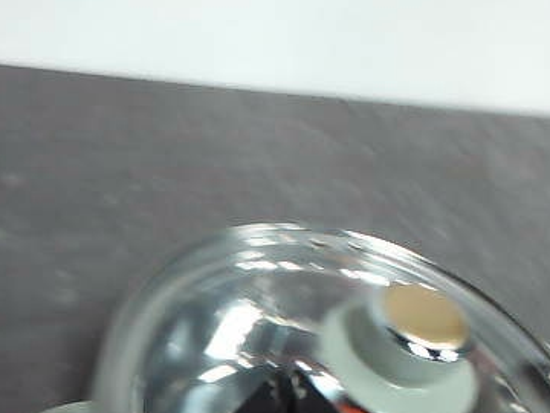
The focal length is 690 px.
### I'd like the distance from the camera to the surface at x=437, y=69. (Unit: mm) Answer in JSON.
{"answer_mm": 957}

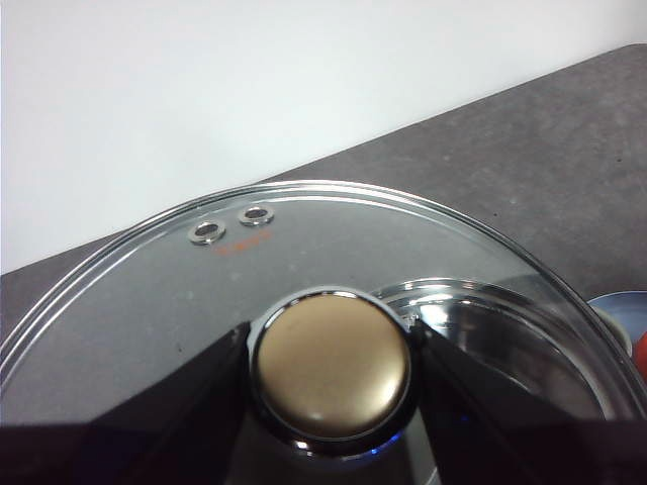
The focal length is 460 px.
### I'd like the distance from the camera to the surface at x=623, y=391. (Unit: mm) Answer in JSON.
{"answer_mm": 159}

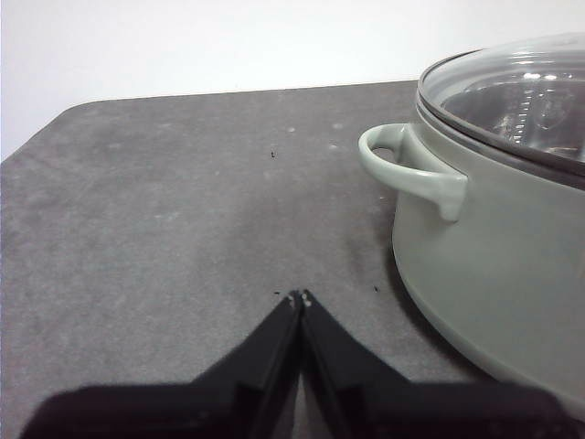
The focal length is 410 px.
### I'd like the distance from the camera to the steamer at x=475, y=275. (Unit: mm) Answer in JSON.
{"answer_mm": 202}

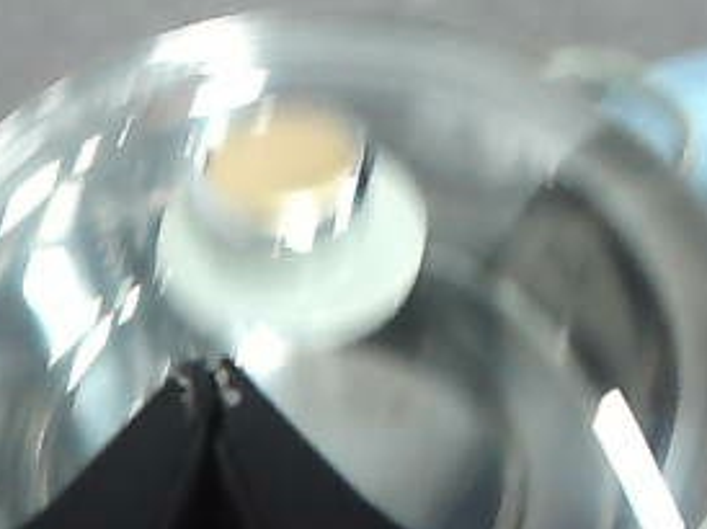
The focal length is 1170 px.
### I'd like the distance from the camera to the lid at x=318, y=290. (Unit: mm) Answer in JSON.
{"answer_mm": 288}

